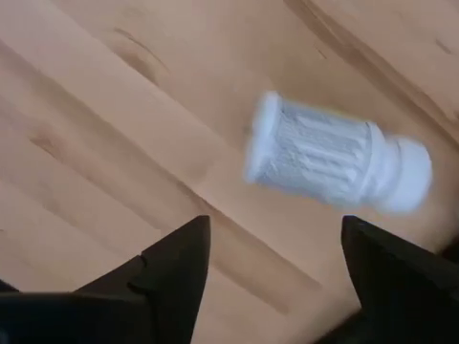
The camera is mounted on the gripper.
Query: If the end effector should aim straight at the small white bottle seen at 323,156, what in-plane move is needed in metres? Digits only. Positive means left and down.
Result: (-0.025, -0.011)
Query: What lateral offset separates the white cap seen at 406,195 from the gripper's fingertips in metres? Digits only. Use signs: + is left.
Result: -0.071
